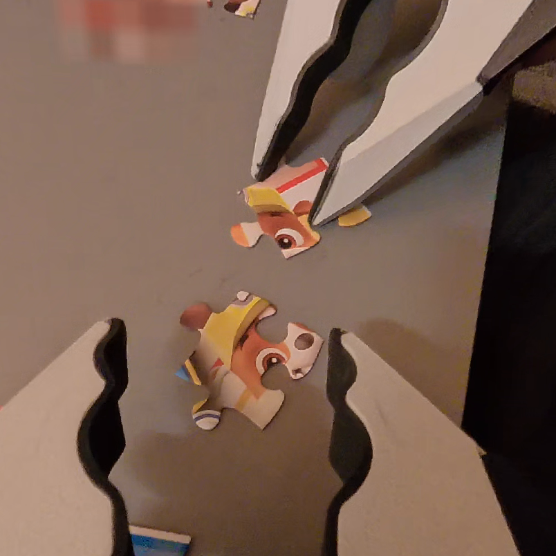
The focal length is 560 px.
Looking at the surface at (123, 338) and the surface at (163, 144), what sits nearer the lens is the surface at (123, 338).
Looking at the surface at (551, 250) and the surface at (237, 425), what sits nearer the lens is the surface at (237, 425).
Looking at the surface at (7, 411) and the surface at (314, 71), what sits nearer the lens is the surface at (7, 411).
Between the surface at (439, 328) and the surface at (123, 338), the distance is 11 cm.
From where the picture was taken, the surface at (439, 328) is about 20 cm away.
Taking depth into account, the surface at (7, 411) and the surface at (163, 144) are 15 cm apart.
